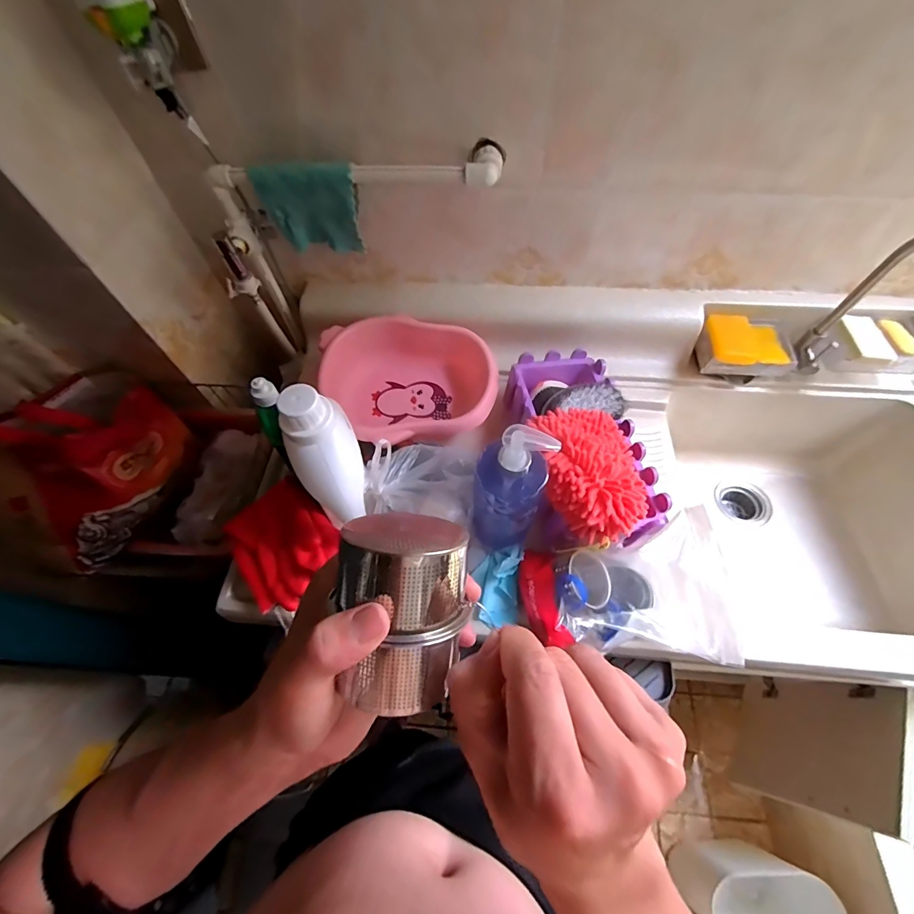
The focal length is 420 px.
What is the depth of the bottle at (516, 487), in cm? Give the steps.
Endpoints: (530, 427), (484, 547)
Physical size ≈ 16.1 cm
Size in the image = √((530 − 484)² + (547 − 427)²) = 129 px
Depth = focal length × physical size / size in the image = 420 × 16.1 / 129 = 52.4 cm
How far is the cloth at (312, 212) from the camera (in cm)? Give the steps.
Endpoints: (254, 193), (356, 193)
Physical size ≈ 15.1 cm
Size in the image = 356 − 254 = 102 px
Depth = focal length × physical size / size in the image = 420 × 15.1 / 102 = 62.2 cm
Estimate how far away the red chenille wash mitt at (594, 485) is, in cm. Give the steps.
Endpoints: (569, 408), (613, 542)
Physical size ≈ 18.5 cm
Size in the image = √((613 − 569)² + (542 − 408)²) = 141 px
Depth = focal length × physical size / size in the image = 420 × 18.5 / 141 = 55.1 cm
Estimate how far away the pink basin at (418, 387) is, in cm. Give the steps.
Endpoints: (318, 379), (498, 379)
Physical size ≈ 30.9 cm
Size in the image = 498 − 318 = 180 px
Depth = focal length × physical size / size in the image = 420 × 30.9 / 180 = 72.1 cm
